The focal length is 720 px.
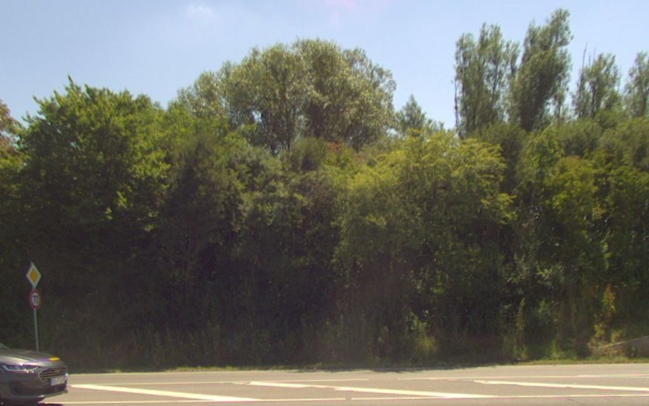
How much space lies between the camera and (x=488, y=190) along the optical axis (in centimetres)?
2237

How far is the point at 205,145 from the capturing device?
2508cm

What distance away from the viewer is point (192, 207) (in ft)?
77.9

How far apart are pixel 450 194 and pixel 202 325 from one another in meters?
9.19

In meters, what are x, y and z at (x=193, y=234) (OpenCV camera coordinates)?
(-4.54, 1.05, 24.56)

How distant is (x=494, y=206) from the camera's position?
74.5ft

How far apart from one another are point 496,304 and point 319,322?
579cm

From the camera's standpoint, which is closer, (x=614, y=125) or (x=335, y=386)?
(x=335, y=386)

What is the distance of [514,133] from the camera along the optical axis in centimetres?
2464

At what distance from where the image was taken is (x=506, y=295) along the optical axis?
23530 millimetres

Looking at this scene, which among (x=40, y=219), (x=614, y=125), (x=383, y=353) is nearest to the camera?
(x=383, y=353)

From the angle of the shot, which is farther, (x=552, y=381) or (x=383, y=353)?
(x=383, y=353)

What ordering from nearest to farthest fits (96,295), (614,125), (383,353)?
(383,353) → (96,295) → (614,125)

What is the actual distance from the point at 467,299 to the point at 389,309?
248 cm

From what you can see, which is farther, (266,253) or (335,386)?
(266,253)

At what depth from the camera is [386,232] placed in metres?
22.0

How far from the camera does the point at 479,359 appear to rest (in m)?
21.7

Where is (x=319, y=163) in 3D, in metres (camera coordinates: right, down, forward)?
(-0.20, -1.35, 25.98)

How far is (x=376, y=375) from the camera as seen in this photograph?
1825cm

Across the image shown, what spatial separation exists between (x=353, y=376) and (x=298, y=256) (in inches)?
319

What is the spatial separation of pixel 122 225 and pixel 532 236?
13989mm

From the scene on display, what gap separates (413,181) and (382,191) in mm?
1112

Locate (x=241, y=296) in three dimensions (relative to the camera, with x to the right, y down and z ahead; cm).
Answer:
(-285, 307, 2417)
